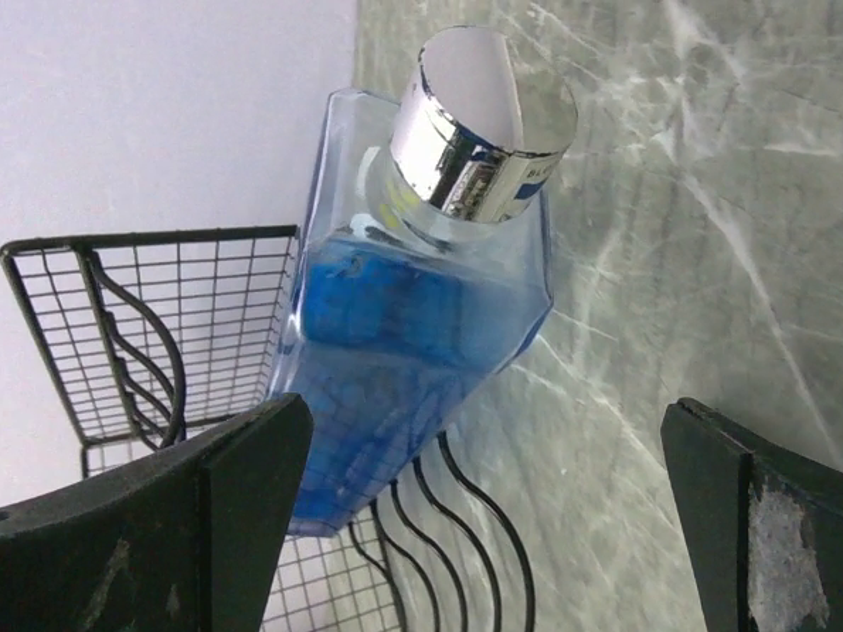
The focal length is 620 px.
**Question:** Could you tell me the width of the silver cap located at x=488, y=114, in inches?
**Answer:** About 1.2 inches

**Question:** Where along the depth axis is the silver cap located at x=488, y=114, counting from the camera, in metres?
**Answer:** About 0.115 metres

